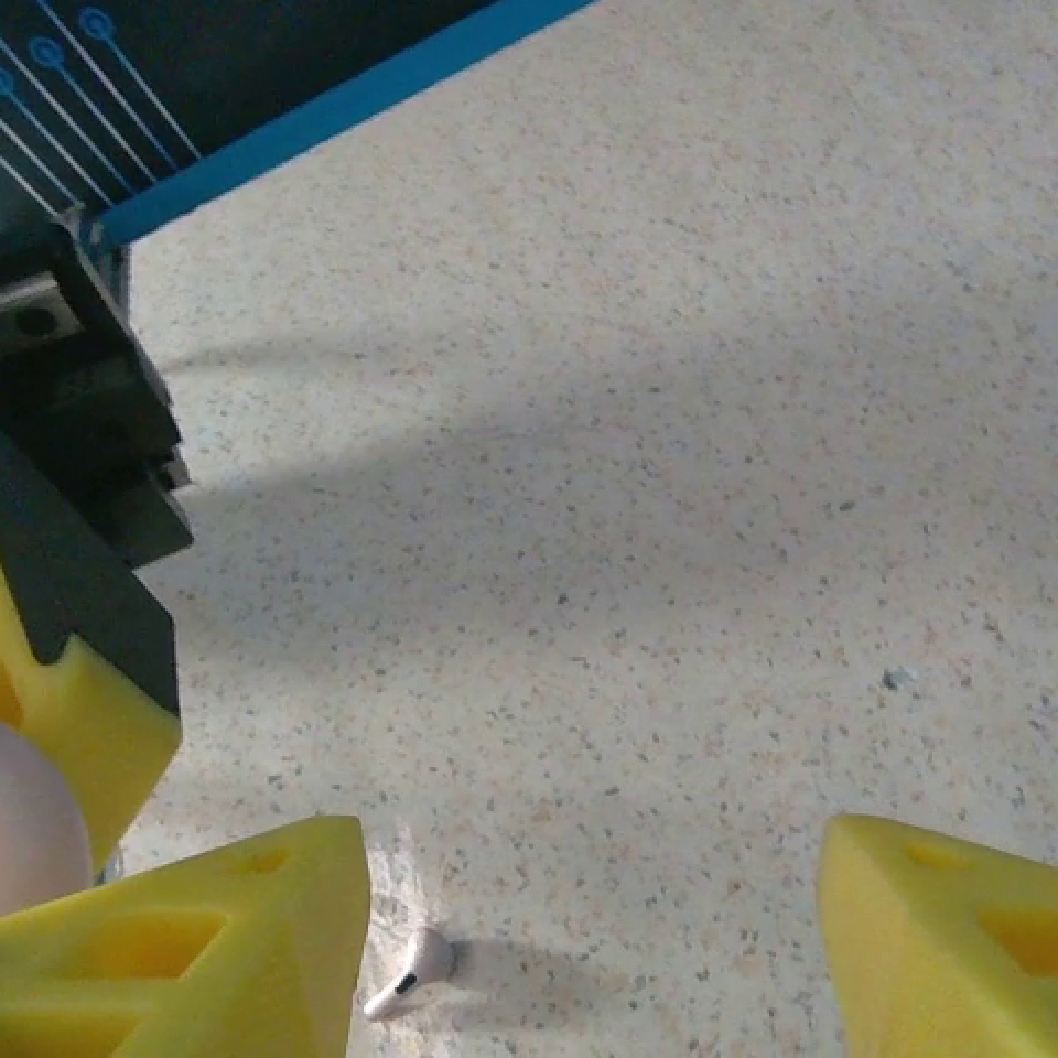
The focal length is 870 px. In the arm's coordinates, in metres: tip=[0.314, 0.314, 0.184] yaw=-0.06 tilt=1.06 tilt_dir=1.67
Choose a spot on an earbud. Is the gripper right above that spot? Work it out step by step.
Earbud: pixel (430, 957)
Where the gripper would land: (767, 997)
Error right in the picture ≈ -0.097 m
Error up in the picture ≈ 0.013 m
Picture right, in the arm's axes = (cos(yaw), sin(yaw)) = (cos(-0.06), sin(-0.06)) = (0.998, -0.060)
Picture up, in the arm's axes = (-sin(yaw), cos(yaw)) = (0.060, 0.998)
Move = error right × picture right + error up × picture up = -0.097 × (0.998, -0.060) + 0.013 × (0.060, 0.998) = (-0.096, 0.019) m
Target = tip + move = (0.314, 0.314) + (-0.096, 0.019) = (0.218, 0.333) m
Distance to move = √((-0.096)² + 0.019²) = 0.098 m
Lined up (within 0.02 m)? 0.098 ≥ 0.02, so no
